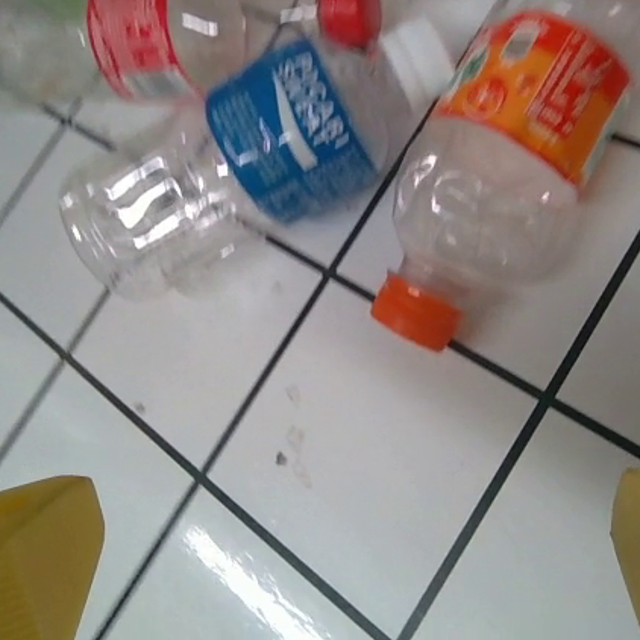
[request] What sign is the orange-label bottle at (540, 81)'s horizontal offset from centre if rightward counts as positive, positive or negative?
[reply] positive
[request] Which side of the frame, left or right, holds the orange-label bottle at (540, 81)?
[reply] right
